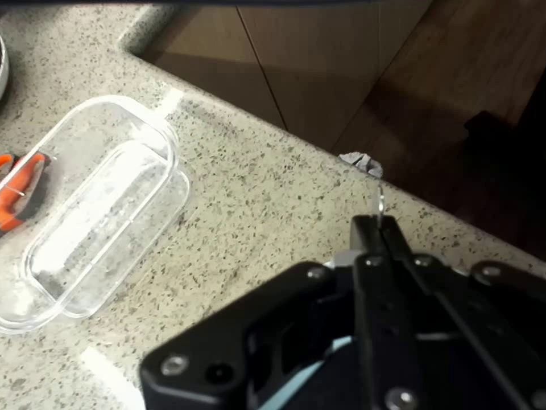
From the lens, the point at (221, 132) is about 16 in away.
Along the camera's viewing axis, the point at (365, 238) is 6 in out.
From the camera's viewpoint, the farther of the point at (251, 69) and the point at (406, 43) is the point at (406, 43).
The distance between the camera and the point at (412, 159) comes out to 49 in.
